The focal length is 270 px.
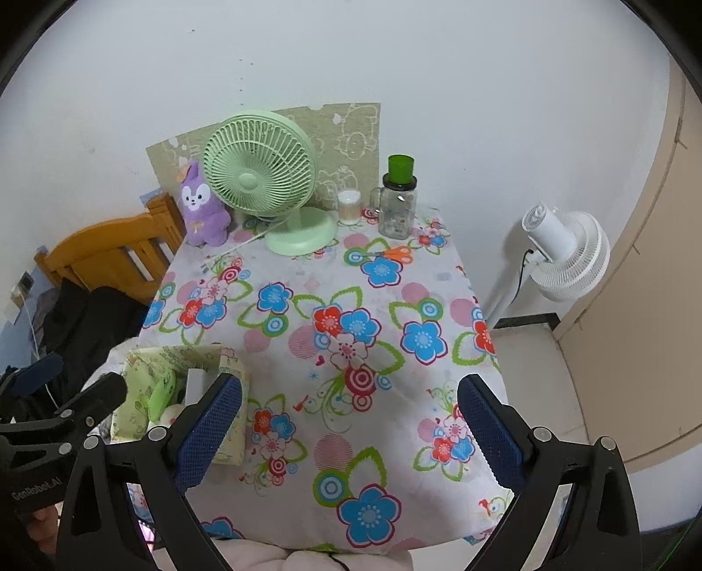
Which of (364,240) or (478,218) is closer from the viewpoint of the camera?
(364,240)

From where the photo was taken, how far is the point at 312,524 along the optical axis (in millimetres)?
269

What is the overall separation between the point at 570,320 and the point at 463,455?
4.014 feet

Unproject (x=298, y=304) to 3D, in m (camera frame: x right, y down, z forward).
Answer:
(-0.094, 0.007, 0.502)

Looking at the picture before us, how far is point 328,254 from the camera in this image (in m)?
0.584

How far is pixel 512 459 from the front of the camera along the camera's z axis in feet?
0.205

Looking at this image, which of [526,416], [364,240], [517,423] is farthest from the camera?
[526,416]

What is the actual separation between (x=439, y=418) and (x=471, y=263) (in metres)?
0.666

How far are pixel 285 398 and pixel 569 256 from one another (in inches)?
30.32

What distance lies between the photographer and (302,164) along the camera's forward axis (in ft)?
1.293

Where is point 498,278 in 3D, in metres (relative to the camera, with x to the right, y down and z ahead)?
(0.579, -0.087, 0.935)

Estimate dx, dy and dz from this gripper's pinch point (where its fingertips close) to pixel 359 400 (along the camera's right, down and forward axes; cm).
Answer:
(1.5, 11.2, 25.5)

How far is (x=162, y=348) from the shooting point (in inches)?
13.23

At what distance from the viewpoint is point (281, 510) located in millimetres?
281

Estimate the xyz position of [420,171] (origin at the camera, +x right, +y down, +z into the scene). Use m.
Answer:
(0.182, -0.328, 0.616)

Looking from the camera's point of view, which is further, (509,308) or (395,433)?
(509,308)

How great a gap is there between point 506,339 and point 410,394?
1.122 m

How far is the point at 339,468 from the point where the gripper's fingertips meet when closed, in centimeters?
27.1

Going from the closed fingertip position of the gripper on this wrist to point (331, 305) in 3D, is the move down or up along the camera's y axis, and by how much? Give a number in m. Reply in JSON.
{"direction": "up", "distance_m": 0.028}

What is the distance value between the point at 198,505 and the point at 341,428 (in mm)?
265

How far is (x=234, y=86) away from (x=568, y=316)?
1627mm

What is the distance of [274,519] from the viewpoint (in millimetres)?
272

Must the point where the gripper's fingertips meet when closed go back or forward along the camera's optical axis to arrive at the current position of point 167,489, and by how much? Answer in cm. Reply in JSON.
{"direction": "back", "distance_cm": 8.5}

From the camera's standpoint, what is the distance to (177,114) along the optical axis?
43.3 centimetres

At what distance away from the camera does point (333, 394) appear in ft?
1.291

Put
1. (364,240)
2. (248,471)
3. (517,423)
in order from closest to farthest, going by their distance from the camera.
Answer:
(517,423), (248,471), (364,240)

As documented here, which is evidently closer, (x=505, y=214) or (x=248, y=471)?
(x=248, y=471)
